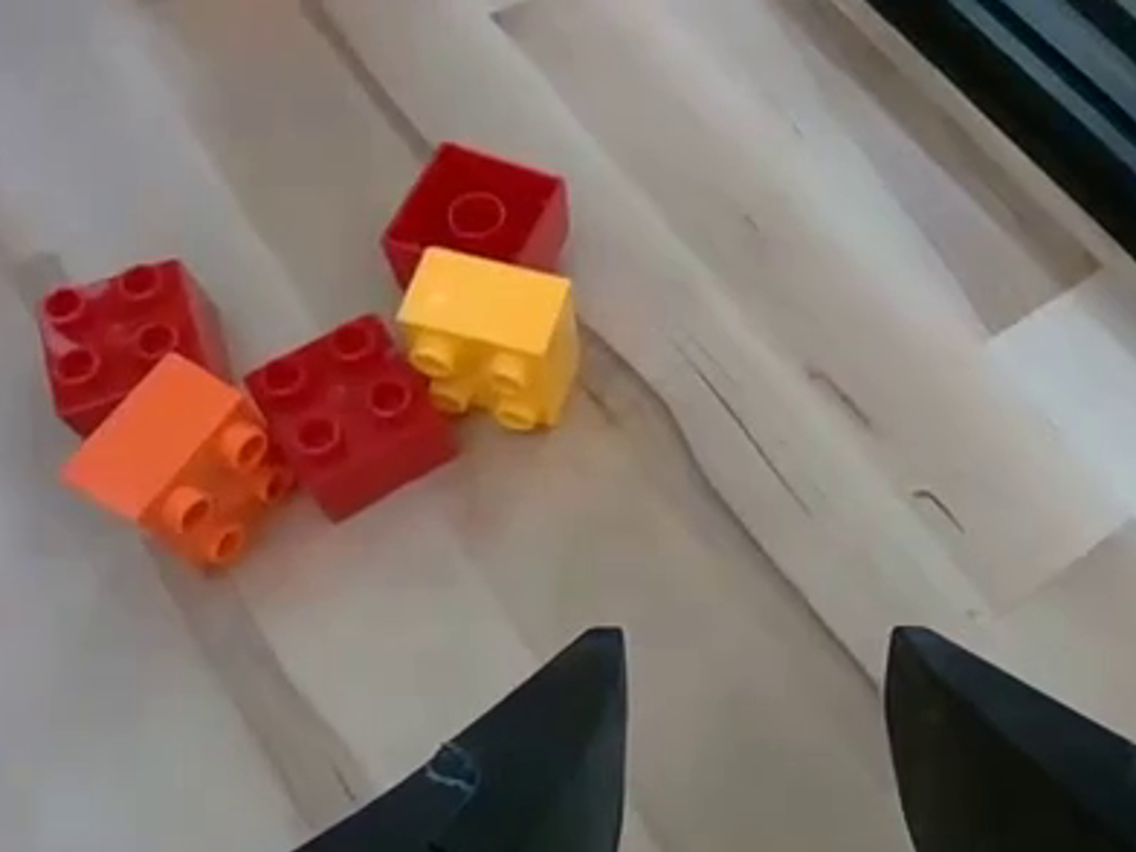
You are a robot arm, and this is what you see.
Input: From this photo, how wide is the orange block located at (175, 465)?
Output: 3.5 cm.
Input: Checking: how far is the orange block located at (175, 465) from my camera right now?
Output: 17.7 cm.
